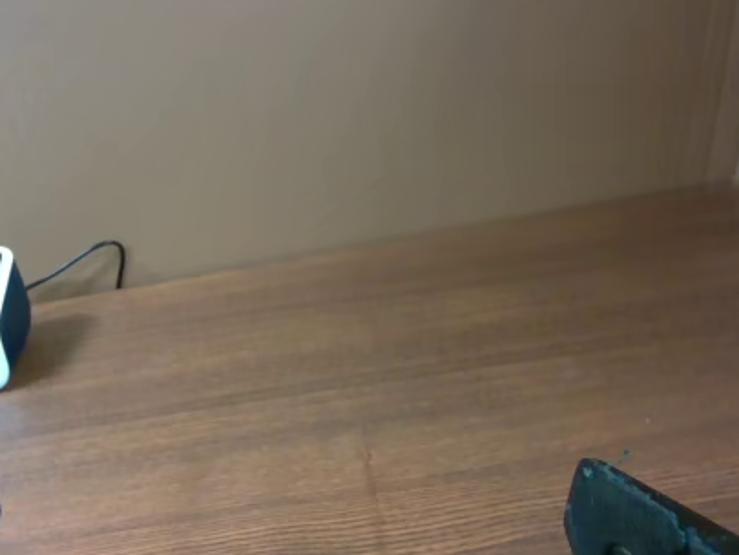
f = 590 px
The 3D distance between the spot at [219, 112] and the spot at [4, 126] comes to 20.7 cm.
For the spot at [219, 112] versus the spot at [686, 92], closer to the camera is the spot at [219, 112].
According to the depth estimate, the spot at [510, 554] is 29.9 cm from the camera.
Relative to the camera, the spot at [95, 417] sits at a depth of 41.3 cm.
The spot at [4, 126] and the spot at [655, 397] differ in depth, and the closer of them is the spot at [655, 397].
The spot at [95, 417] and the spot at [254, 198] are 27.7 cm apart.
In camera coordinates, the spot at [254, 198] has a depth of 60.3 cm.
